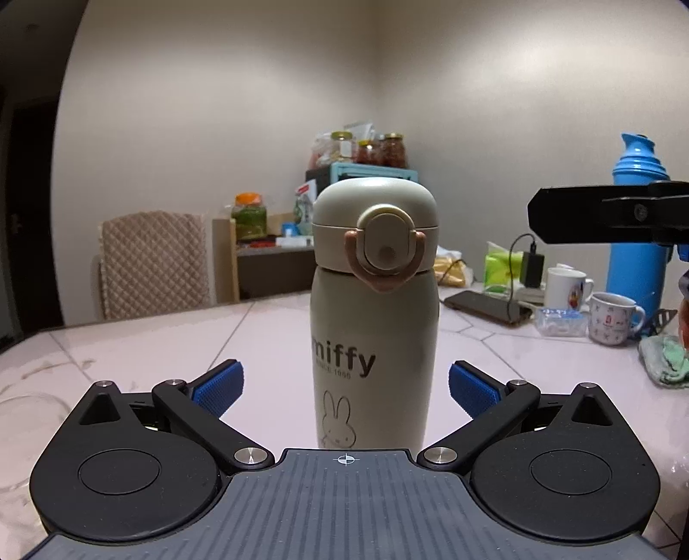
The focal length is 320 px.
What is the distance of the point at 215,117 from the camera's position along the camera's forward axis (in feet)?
3.838

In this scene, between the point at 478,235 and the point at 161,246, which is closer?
the point at 161,246

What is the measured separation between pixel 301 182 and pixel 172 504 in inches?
59.07

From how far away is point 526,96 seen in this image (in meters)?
0.920

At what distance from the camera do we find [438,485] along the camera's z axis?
52 mm

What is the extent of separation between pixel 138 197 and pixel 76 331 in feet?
2.837

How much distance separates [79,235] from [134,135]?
46.7cm

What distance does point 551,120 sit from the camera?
866 millimetres

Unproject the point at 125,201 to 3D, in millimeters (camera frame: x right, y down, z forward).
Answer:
(-888, -332, 1048)

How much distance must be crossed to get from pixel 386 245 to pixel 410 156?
4.884 feet

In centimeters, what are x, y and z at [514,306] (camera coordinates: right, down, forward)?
(31.0, 4.1, 54.2)

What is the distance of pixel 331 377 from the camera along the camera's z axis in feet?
0.512

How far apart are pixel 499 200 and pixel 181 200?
1.265m

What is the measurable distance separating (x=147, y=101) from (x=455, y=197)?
1379mm

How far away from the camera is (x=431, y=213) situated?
143 mm

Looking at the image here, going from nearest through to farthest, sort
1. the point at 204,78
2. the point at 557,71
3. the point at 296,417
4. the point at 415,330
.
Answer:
1. the point at 415,330
2. the point at 296,417
3. the point at 557,71
4. the point at 204,78

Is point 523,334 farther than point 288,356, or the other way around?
point 523,334

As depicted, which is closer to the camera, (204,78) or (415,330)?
(415,330)

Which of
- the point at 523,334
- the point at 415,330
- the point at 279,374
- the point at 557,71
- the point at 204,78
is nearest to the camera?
the point at 415,330

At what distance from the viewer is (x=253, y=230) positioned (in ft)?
3.993

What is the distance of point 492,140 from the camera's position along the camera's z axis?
108.8 centimetres

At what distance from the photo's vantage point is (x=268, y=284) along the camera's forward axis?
4.360 ft

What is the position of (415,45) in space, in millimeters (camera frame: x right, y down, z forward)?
(348, -1217, 1290)
